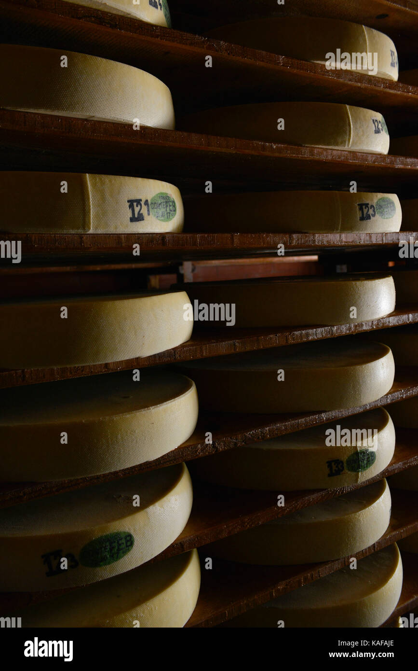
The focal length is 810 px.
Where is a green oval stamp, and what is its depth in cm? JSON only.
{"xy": [106, 550], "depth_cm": 151.1}
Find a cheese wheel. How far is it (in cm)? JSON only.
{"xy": [295, 211], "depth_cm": 173.4}
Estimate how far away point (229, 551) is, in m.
1.863
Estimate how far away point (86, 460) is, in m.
1.473
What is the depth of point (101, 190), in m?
1.454
